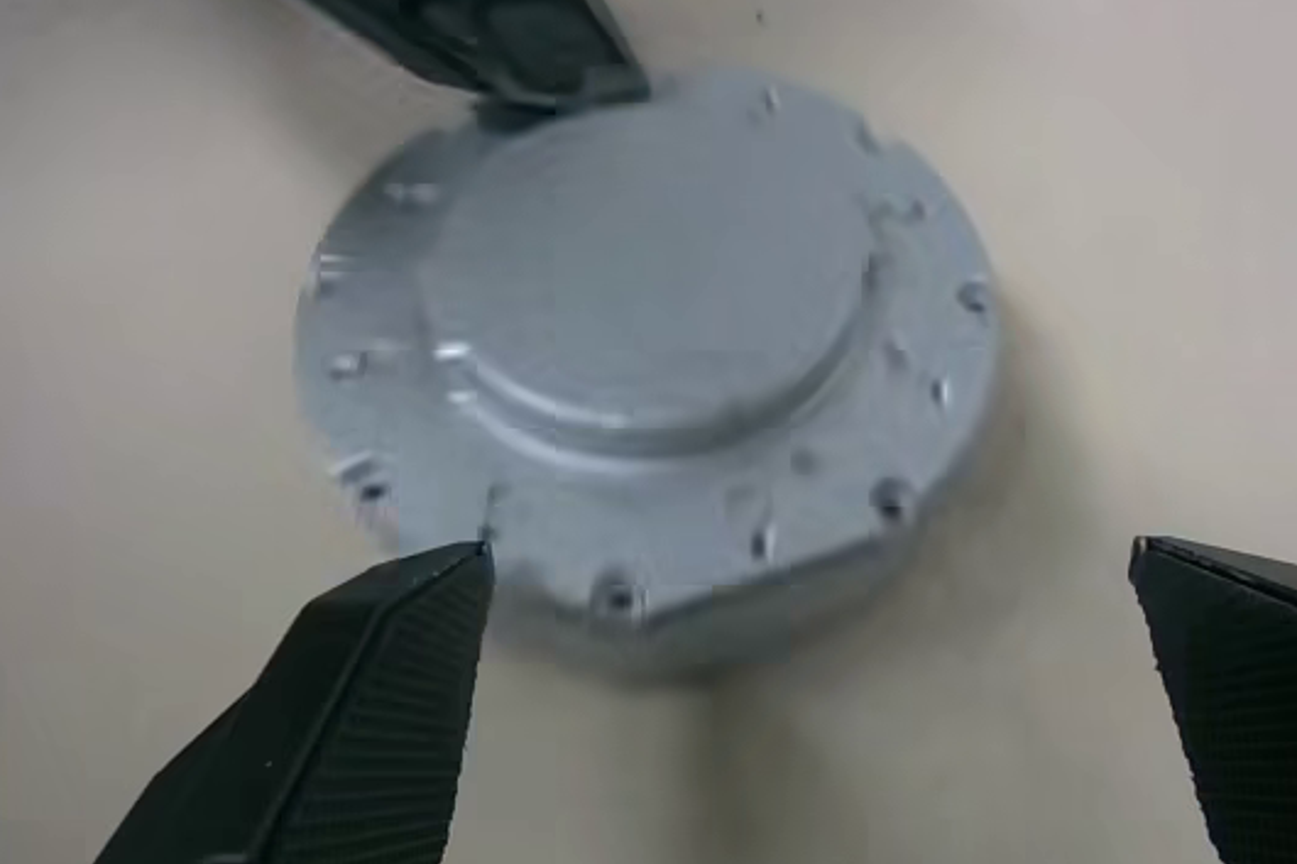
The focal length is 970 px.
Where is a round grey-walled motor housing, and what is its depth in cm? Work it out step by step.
Pixel: (666, 343)
Edges: (328, 454), (994, 303)
Apparent span = √((994 − 328)² + (454 − 303)²) = 683 px
Physical span ≈ 9.1 cm
Distance = focal length × physical span / apparent span = 970 × 9.1 / 683 = 12.9 cm
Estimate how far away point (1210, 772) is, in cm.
8.6
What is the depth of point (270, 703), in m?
0.065
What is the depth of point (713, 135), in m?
0.140
